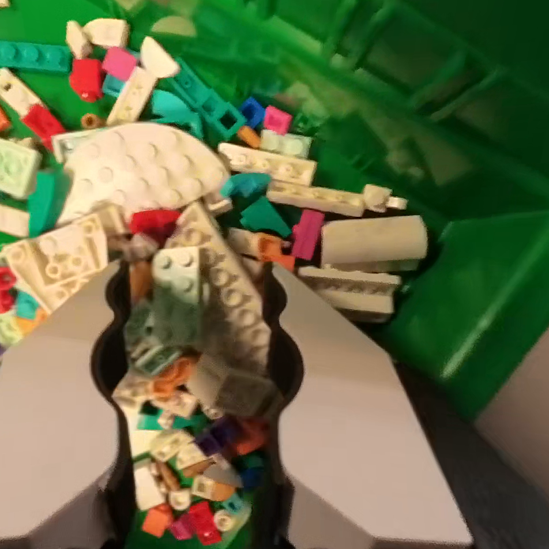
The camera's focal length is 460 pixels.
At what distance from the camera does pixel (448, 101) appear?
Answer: It's 11.0 cm away.
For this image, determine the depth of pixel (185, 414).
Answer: It's 15.9 cm away.
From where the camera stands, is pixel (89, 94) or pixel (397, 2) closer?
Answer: pixel (397, 2)
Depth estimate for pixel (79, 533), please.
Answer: Roughly 6.0 cm.
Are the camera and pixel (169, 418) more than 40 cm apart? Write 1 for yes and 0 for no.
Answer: 0
